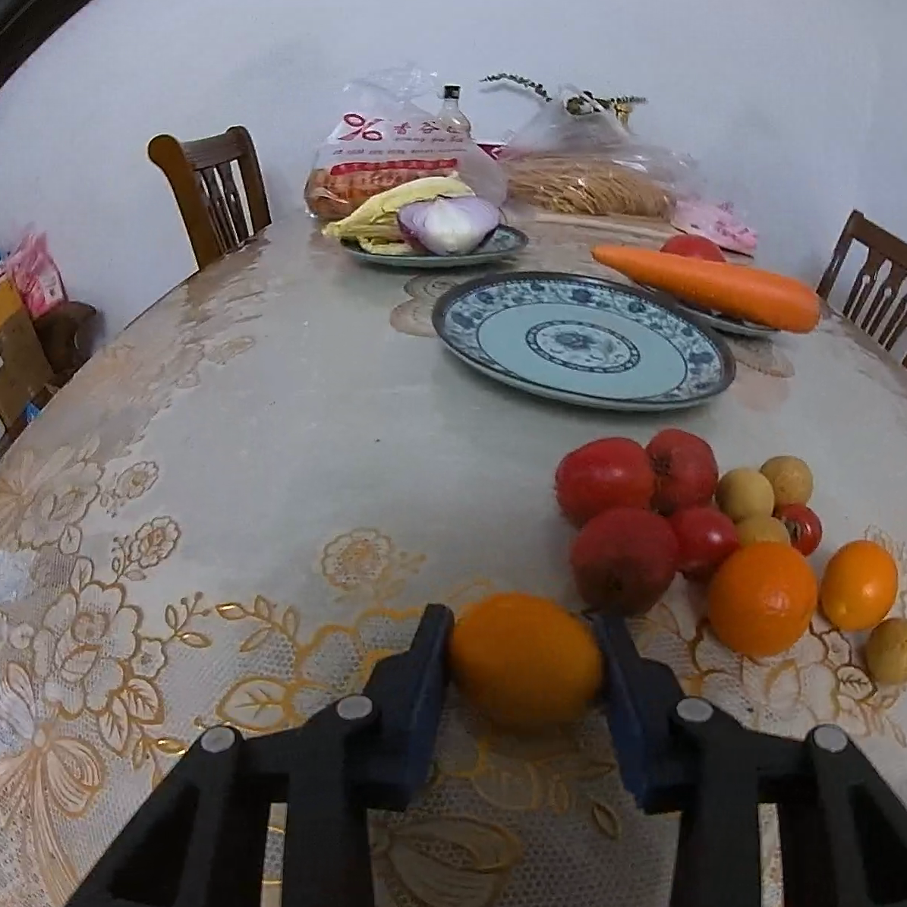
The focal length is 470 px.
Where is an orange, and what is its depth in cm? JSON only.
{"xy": [525, 660], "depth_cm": 9.6}
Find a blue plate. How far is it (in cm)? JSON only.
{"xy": [583, 343], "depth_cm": 26.1}
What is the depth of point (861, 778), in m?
0.051
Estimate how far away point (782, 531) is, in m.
0.146
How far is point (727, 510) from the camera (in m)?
0.164
